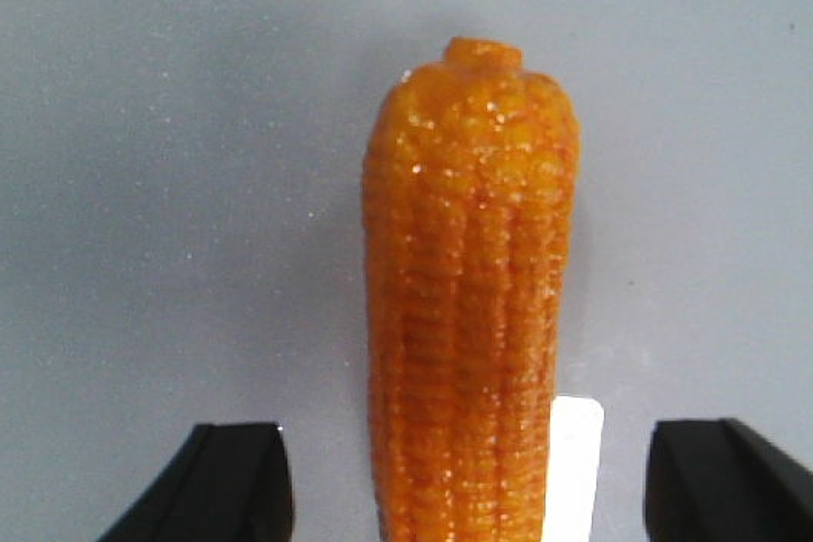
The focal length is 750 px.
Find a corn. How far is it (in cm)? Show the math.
Pixel: (471, 168)
Edge pixels: (369, 336), (554, 354)
Apparent size = sqrt((554 - 369)^2 + (354 - 336)^2) = 186 px
Real size: about 3.9 cm
Depth = focal length * real size / apparent size = 750 * 3.9 / 186 = 15.7 cm
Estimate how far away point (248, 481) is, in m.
0.096
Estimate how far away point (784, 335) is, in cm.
20.1
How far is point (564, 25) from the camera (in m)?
0.189
